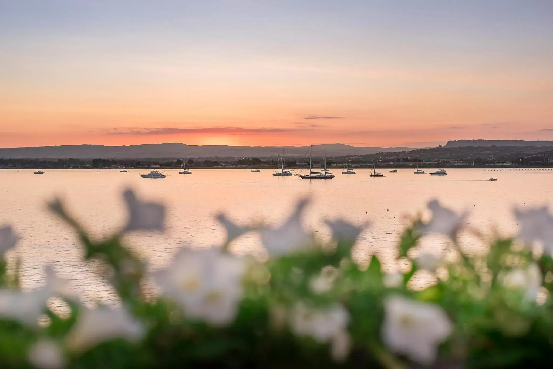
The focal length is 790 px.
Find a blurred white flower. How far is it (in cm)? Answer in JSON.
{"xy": [204, 284], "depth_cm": 64.8}
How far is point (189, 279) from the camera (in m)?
0.648
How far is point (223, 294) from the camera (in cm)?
64.8
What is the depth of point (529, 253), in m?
0.657
